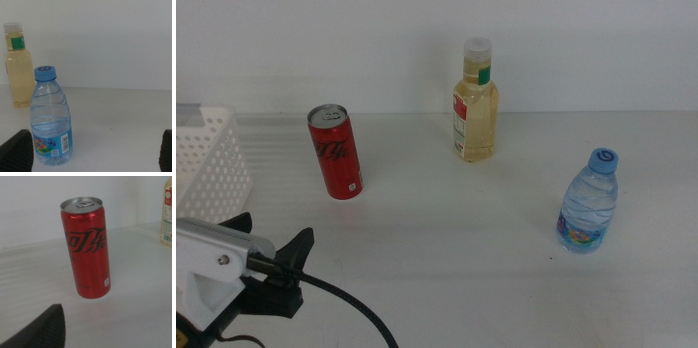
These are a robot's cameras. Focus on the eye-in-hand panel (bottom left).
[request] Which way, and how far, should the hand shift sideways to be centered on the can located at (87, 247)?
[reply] 44 mm left.
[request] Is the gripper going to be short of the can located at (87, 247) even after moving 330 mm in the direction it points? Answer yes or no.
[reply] No.
